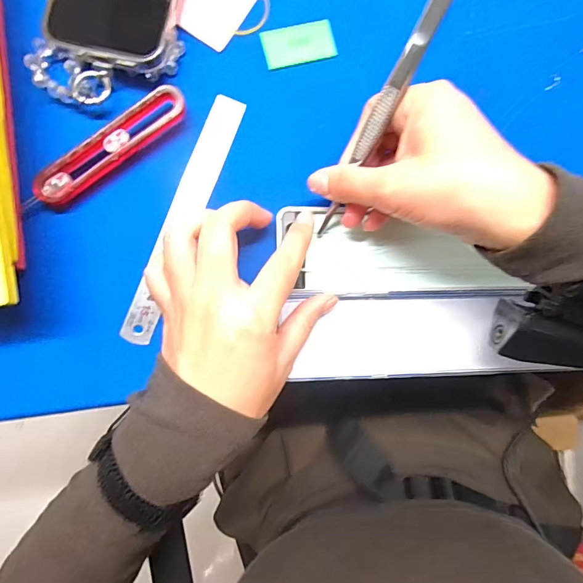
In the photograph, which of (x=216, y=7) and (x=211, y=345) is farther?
(x=216, y=7)

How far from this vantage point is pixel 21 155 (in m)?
0.258

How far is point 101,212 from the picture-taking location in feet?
0.893

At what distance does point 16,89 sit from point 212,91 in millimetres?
122

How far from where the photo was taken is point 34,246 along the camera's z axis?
25.7 cm

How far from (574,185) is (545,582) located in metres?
0.201

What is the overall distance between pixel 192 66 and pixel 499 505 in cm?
43.0

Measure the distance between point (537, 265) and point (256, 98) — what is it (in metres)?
0.200

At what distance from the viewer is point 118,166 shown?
25.7cm

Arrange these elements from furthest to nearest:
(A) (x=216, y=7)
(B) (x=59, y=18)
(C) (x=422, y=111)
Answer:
(B) (x=59, y=18) > (A) (x=216, y=7) > (C) (x=422, y=111)

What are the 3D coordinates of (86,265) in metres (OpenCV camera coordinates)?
(-0.144, -0.018, 0.280)

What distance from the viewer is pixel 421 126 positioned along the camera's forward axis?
0.202 metres

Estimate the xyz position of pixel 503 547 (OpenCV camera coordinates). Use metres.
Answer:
(0.122, 0.147, 0.229)

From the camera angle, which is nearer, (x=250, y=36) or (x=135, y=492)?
(x=135, y=492)

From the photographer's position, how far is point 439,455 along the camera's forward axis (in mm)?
396

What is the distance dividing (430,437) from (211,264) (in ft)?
1.041

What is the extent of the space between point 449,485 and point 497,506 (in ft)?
0.139

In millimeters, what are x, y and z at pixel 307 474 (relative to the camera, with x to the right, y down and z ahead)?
(16, 185, 404)

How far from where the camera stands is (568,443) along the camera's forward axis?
3.062 ft

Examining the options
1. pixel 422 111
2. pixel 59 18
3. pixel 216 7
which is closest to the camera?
pixel 422 111

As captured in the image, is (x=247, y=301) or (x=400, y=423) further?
(x=400, y=423)

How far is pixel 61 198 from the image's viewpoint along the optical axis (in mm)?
249

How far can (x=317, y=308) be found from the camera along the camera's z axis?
0.251 meters
